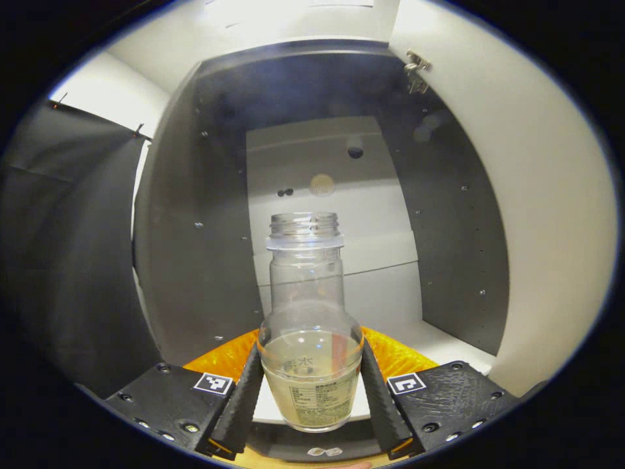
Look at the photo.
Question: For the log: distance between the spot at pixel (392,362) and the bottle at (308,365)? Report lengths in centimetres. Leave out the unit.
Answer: 4.3

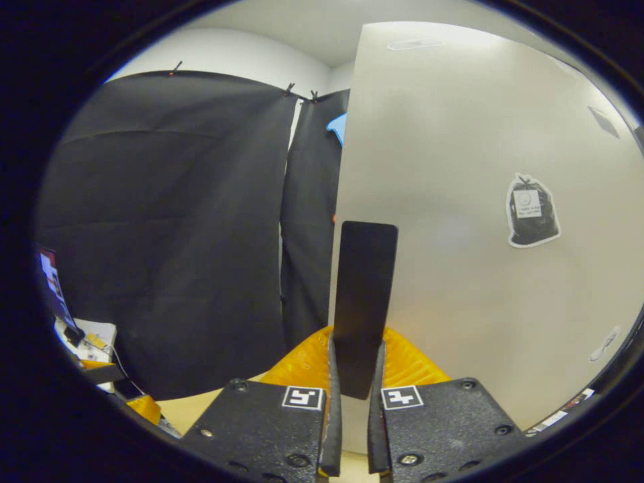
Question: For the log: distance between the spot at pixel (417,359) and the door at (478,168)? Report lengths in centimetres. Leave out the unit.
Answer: 13.8

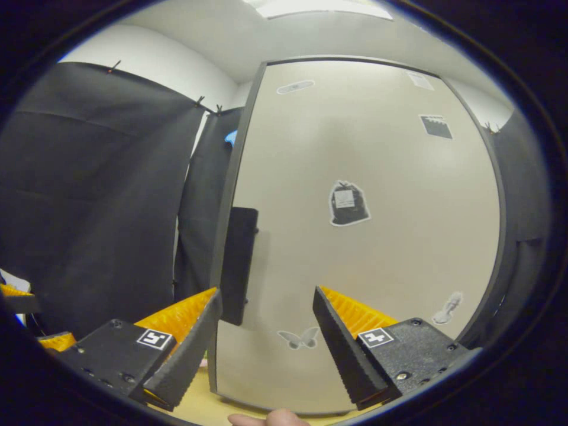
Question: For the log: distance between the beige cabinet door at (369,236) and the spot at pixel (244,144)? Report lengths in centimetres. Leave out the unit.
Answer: 20.5

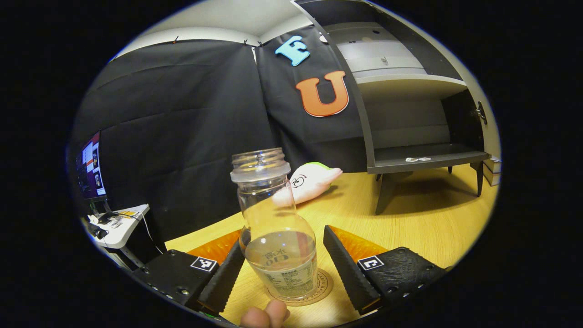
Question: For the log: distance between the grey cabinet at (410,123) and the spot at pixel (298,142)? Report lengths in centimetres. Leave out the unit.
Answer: 58.1

